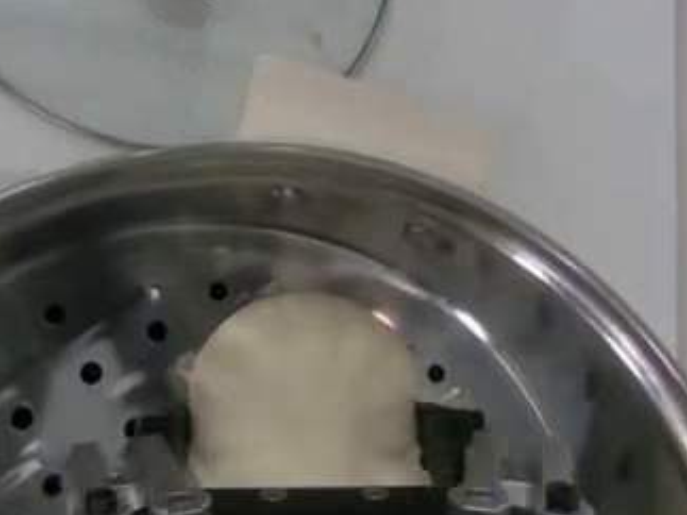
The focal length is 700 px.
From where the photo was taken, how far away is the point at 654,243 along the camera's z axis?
0.487 m

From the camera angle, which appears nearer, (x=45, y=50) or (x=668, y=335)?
(x=45, y=50)

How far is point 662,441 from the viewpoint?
21.9 centimetres

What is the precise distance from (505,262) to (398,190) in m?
0.040

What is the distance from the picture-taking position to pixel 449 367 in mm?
260

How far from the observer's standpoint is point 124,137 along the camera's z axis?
0.378m

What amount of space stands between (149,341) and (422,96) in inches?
10.88

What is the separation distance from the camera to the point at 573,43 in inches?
19.37

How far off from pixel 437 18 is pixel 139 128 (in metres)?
0.206

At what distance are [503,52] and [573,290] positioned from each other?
306 mm

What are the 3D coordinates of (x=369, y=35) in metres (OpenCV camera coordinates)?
(0.015, -0.138, 0.439)

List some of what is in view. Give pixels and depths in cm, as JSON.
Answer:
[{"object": "steamed baozi", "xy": [303, 407], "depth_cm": 22.0}]

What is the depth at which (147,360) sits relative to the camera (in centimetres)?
22.7

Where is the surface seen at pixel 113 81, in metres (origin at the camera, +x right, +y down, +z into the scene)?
(-0.129, -0.098, 0.381)

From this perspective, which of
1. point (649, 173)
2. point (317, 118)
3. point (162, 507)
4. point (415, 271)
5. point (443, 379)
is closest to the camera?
point (162, 507)

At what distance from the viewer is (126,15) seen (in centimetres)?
38.9

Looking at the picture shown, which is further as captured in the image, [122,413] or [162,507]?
[122,413]

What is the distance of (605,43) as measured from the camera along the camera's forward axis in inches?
19.72
